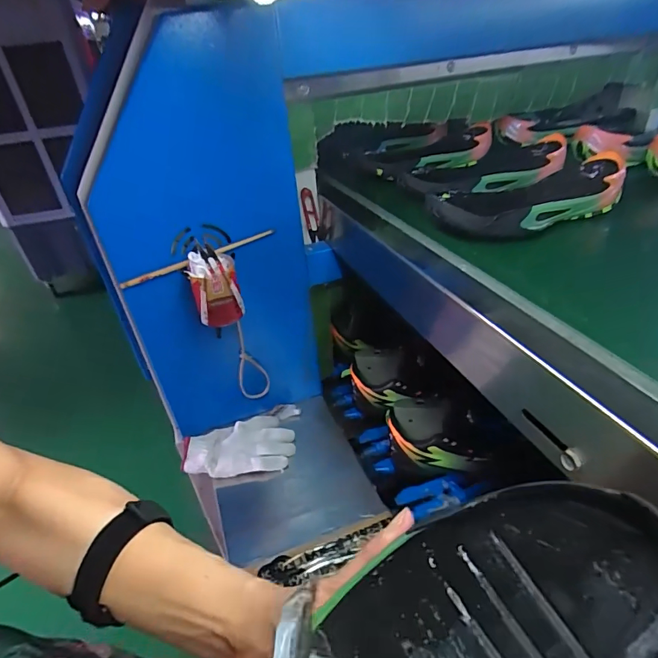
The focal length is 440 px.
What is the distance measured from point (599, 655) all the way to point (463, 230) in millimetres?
406

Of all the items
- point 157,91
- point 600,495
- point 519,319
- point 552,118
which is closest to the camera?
point 600,495

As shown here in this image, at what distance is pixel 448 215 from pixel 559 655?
409 mm

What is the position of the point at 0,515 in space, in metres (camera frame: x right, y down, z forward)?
(-0.226, 0.129, 0.302)

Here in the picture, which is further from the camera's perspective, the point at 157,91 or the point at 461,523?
the point at 157,91

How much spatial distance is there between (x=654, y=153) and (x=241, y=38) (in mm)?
571

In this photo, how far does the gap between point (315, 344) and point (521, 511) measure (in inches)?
24.75

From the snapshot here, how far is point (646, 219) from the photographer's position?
0.638 meters

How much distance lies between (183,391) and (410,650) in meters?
0.621

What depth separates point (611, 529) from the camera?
196 mm

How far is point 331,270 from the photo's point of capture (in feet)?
2.413

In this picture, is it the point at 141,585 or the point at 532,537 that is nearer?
the point at 532,537

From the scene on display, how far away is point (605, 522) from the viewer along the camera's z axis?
0.198 m

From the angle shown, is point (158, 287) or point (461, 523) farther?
point (158, 287)

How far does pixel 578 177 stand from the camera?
1.880ft

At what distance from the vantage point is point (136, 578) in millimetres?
285

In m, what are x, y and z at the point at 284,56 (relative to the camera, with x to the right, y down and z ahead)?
(-0.055, -0.336, 0.539)

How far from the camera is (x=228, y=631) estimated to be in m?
0.265

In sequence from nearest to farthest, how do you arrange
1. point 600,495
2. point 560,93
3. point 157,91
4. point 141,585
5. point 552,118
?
point 600,495
point 141,585
point 157,91
point 560,93
point 552,118

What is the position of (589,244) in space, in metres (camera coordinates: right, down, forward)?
(0.323, -0.105, 0.542)

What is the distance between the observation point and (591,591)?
19.5 cm

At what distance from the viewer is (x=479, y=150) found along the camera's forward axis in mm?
764

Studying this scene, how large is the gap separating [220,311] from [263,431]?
245mm
